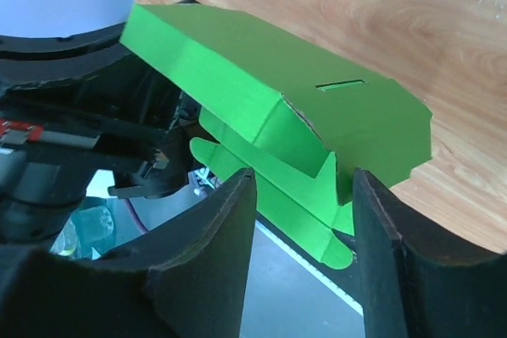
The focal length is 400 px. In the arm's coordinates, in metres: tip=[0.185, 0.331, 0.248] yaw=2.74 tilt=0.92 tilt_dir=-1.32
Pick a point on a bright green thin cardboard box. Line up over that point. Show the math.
Bright green thin cardboard box: pixel (308, 118)
Spot straight below the gripper: (315, 168)
Offset right in the picture ≈ 0.003 m
Offset up in the picture ≈ 0.022 m
Picture right, in the arm's axes = (cos(yaw), sin(yaw)) = (cos(2.74), sin(2.74)) = (-0.920, 0.391)
Picture up, in the arm's axes = (-sin(yaw), cos(yaw)) = (-0.391, -0.920)
Move = offset right · picture right + offset up · picture up = 0.003 · (-0.920, 0.391) + 0.022 · (-0.391, -0.920) = (-0.011, -0.019) m
Goal = tip + move = (0.185, 0.331) + (-0.011, -0.019) = (0.174, 0.312) m
Length of the move = √((-0.011)² + (-0.019)²) = 0.022 m
Lined up before moving (within 0.02 m)? 0.022 ≥ 0.02, so no
